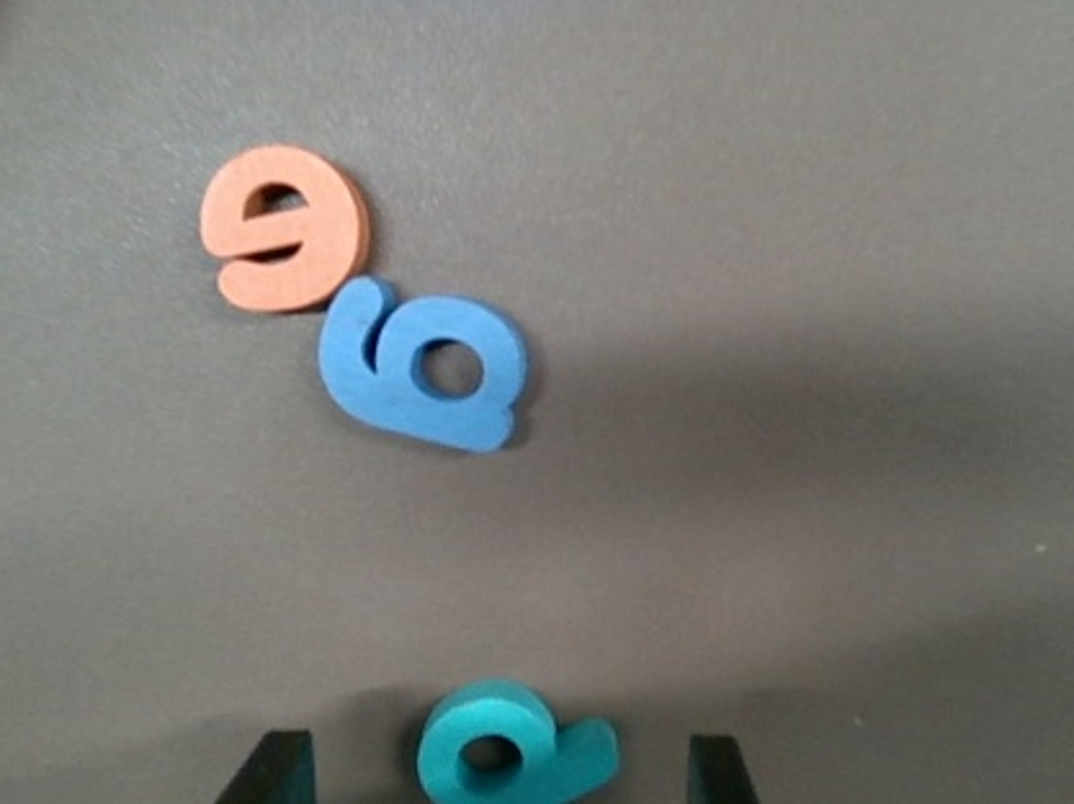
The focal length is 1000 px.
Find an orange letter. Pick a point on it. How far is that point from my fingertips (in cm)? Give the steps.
Where the fingertips would meet: pixel (507, 784), depth ~ 16.4 cm
Orange letter: pixel (287, 230), depth ~ 15.9 cm
Ahead = object depth - fingertip depth = 15.9 - 16.4 = -0.5 cm
Right of the fingertips ~ -3.5 cm
Down from the fingertips ~ -9.0 cm
Total distance = sqrt(ahead**2 + right**2 + down**2) = sqrt((-0.5)**2 + (-3.5)**2 + (-9.0)**2) = 9.7 cm
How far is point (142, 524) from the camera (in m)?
0.17
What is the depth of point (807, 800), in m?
0.18
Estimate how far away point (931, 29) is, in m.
0.16
